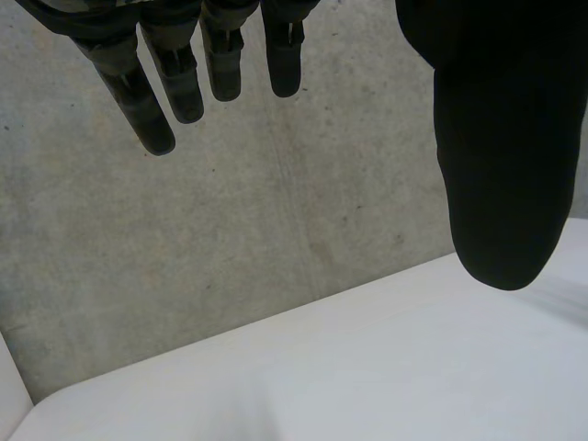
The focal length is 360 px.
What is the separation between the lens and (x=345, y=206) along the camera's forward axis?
0.759 metres

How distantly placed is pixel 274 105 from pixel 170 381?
1.747ft

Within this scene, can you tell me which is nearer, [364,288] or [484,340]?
[484,340]

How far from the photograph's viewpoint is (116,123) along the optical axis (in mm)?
634

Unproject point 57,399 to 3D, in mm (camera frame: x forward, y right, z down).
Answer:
(638, -424, 314)

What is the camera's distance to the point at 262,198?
28.12 inches

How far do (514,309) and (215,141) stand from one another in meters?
0.585

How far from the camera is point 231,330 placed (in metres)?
0.734

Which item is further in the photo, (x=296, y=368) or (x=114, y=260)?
(x=114, y=260)

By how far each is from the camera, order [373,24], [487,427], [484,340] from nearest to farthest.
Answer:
[487,427] < [484,340] < [373,24]

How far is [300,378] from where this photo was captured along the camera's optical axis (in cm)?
52.5

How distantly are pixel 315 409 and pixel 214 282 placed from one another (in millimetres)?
338

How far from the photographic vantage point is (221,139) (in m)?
0.681

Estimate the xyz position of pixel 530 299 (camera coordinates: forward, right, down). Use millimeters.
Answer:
(585, 386, 124)

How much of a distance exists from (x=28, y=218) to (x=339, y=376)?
1.917 feet

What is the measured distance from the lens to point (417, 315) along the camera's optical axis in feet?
2.001

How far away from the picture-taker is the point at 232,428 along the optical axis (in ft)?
1.527

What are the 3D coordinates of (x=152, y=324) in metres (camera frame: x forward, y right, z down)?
(0.695, -0.277, 0.196)

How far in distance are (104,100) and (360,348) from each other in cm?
60.1

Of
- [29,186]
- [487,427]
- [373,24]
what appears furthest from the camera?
[373,24]

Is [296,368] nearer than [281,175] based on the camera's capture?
Yes

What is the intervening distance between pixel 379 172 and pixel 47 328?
27.96 inches

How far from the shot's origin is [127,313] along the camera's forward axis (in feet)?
2.237
